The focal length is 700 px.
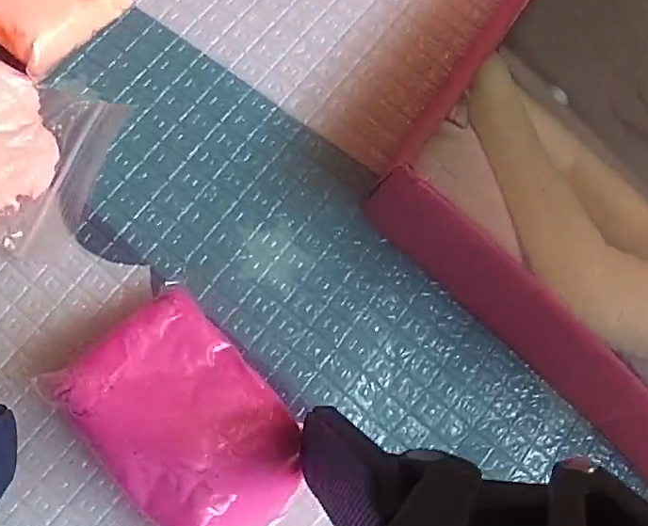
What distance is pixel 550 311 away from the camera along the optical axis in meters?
0.16

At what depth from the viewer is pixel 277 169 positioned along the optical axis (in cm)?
18.7

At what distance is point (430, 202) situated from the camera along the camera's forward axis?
16.3 cm

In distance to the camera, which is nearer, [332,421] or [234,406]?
[332,421]

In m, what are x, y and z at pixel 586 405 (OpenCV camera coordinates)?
(0.075, 0.039, 0.184)

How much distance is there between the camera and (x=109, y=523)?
15.6cm

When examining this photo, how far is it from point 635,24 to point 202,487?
17.6 centimetres

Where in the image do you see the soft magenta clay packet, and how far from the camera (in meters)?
(177, 415), 0.153 meters

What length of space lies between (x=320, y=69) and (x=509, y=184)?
0.07 m

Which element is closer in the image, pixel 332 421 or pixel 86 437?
pixel 332 421

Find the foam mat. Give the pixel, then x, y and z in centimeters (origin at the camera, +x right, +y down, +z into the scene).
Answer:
(248, 180), at (-2.0, -2.2, 18.4)

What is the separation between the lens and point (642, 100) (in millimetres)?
182

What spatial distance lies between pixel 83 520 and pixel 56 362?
4.0 cm

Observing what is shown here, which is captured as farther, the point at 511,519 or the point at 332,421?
the point at 332,421

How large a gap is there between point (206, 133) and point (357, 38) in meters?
0.06

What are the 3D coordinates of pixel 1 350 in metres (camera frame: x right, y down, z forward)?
(-0.079, 0.022, 0.159)

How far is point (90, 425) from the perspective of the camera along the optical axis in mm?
150

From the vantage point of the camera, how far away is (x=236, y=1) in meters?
0.20

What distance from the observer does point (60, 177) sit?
173mm
